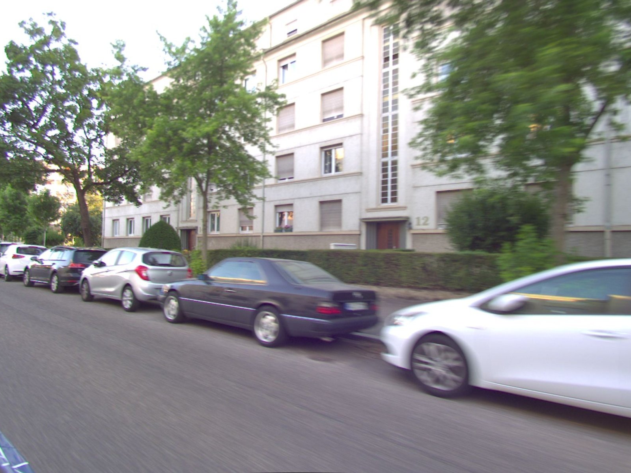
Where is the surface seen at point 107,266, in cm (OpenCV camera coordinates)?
(-534, 75, 990)

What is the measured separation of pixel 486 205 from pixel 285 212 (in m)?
14.2

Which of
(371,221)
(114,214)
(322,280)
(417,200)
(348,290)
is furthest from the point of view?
(114,214)

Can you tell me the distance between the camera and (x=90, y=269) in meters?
10.4

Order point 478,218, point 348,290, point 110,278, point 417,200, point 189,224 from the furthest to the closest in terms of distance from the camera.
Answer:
point 189,224, point 417,200, point 478,218, point 110,278, point 348,290

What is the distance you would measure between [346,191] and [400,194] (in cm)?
407

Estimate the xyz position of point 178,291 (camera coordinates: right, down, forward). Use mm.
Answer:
(-2658, 1042, 7531)

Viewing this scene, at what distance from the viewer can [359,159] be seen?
20.6 m

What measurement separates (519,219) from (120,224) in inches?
1449

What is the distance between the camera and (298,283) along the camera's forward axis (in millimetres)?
5954

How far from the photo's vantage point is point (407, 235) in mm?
18859

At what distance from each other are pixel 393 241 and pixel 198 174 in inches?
408

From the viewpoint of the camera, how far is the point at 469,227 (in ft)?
38.6

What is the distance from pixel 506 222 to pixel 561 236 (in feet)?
10.4

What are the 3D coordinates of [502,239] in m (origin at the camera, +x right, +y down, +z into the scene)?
(5.31, 0.08, 11.42)

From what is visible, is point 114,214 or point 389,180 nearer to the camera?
point 389,180

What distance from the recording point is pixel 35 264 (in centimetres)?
1308

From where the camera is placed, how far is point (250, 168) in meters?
16.2

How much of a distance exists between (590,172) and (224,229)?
69.0ft

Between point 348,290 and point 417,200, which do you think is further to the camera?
point 417,200

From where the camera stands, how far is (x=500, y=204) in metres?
9.58

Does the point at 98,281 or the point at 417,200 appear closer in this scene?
the point at 98,281

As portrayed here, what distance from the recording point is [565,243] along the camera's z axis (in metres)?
7.95
